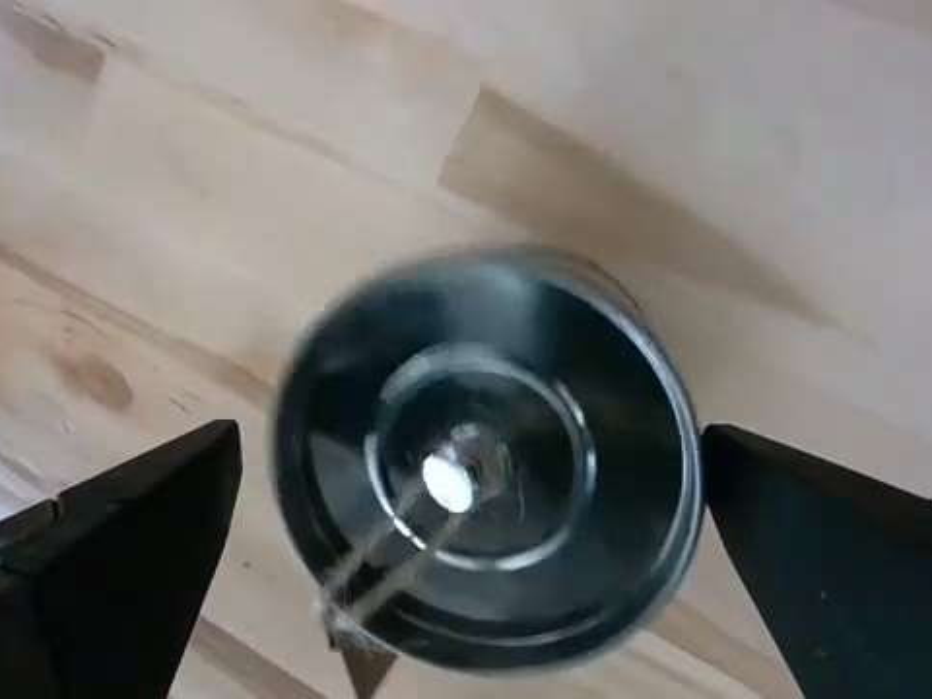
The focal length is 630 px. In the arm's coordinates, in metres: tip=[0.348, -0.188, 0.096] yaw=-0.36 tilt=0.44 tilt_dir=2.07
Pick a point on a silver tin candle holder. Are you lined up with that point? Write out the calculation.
Silver tin candle holder: pixel (488, 466)
Spot straight below the gripper: (500, 447)
Offset right in the picture ≈ -0.003 m
Offset up in the picture ≈ -0.004 m
Picture right, in the arm's axes = (cos(yaw), sin(yaw)) = (cos(-0.36), sin(-0.36)) = (0.936, -0.352)
Picture up, in the arm's axes = (-sin(yaw), cos(yaw)) = (0.352, 0.936)
Move = offset right × picture right + offset up × picture up = -0.003 × (0.936, -0.352) + (-0.004) × (0.352, 0.936) = (-0.004, -0.003) m
Target = tip + move = (0.348, -0.188) + (-0.004, -0.003) = (0.344, -0.191) m
Length of the move = √((-0.004)² + (-0.003)²) = 0.005 m
Lined up (within 0.02 m)? 0.005 < 0.02, so yes
